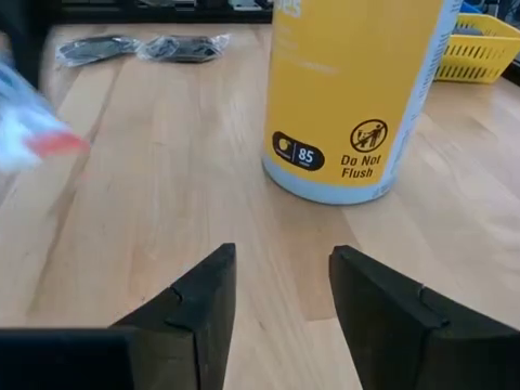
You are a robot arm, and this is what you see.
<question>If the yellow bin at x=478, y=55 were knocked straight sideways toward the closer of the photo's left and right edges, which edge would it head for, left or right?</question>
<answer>Right.</answer>
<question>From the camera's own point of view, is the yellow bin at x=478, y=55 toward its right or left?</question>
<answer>Right.</answer>
